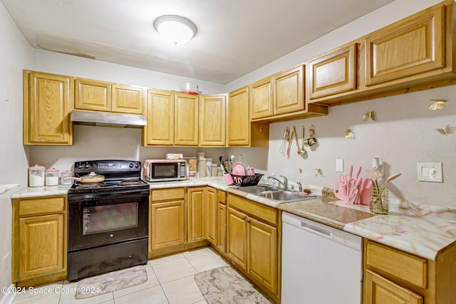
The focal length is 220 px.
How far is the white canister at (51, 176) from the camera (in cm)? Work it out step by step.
Endpoints: (52, 167), (52, 186)
Actual size ≈ 20.2 cm
Size in the image = 186 − 167 = 19 px
Distance = focal length × actual size ÷ size in the image = 220 × 20.2 ÷ 19 = 233.9 cm
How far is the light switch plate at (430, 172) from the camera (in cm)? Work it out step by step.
Endpoints: (417, 172), (442, 172)
Actual size ≈ 16.8 cm
Size in the image = 442 − 417 = 25 px
Distance = focal length × actual size ÷ size in the image = 220 × 16.8 ÷ 25 = 147.8 cm
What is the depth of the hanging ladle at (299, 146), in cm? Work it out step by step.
Endpoints: (301, 126), (304, 154)
Actual size ≈ 31.3 cm
Size in the image = √((304 − 301)² + (154 − 126)²) = 28 px
Distance = focal length × actual size ÷ size in the image = 220 × 31.3 ÷ 28 = 245.9 cm
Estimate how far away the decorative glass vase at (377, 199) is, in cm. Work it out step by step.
Endpoints: (378, 187), (379, 214)
Actual size ≈ 18.7 cm
Size in the image = √((379 − 378)² + (214 − 187)²) = 27 px
Distance = focal length × actual size ÷ size in the image = 220 × 18.7 ÷ 27 = 152.4 cm
